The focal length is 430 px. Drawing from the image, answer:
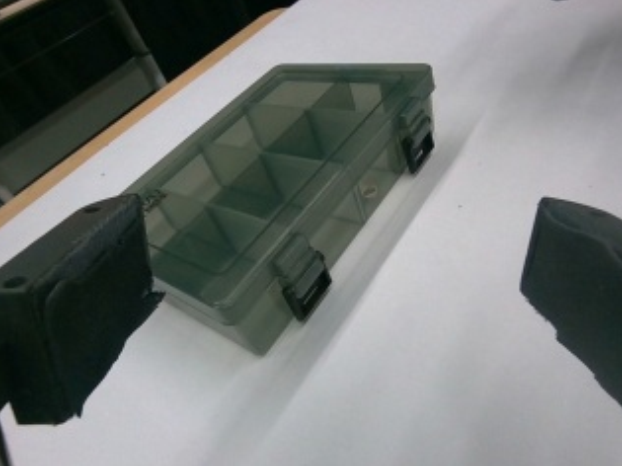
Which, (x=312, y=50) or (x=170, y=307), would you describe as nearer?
(x=170, y=307)

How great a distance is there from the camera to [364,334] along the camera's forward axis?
0.198 metres

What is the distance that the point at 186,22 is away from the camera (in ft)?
6.871

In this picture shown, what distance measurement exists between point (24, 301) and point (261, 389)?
14.7cm

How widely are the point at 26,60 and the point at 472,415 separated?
6.594 ft

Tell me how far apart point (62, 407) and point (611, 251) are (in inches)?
3.67

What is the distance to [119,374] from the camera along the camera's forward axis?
0.225 metres

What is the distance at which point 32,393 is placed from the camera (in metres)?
0.066

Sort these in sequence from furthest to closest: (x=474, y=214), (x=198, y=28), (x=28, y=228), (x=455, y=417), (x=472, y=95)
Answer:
(x=198, y=28), (x=28, y=228), (x=472, y=95), (x=474, y=214), (x=455, y=417)

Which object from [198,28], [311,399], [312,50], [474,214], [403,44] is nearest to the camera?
[311,399]

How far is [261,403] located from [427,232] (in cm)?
12.1

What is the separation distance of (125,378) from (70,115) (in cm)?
175.4

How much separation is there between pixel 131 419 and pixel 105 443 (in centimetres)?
1.4

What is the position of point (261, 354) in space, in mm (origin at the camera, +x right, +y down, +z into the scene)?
(-24, 58, 205)

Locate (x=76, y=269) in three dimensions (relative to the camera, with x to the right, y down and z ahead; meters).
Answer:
(-0.039, 0.006, 0.071)

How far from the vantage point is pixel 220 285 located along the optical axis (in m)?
0.181

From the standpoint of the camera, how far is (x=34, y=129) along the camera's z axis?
1.607 m

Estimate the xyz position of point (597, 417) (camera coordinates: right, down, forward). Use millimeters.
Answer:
(98, 63, 147)

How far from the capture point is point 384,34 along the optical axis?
443mm

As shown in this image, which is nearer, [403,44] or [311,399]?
[311,399]

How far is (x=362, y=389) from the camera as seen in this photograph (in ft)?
0.588

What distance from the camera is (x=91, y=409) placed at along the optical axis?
0.700 feet
